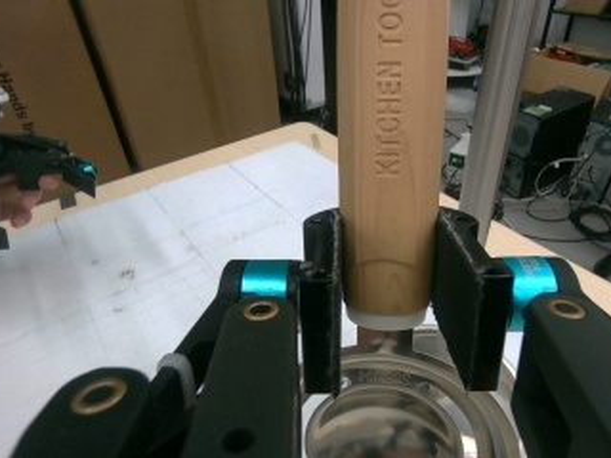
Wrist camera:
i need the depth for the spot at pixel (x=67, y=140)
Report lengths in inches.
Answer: 71.2
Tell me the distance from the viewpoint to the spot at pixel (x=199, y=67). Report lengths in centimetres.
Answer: 187.9
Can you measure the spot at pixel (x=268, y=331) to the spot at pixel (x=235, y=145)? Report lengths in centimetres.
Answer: 73.6
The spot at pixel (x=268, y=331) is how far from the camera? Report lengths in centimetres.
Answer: 6.3
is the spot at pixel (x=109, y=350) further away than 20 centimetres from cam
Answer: yep
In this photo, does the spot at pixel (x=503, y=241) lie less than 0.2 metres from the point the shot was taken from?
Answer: nope
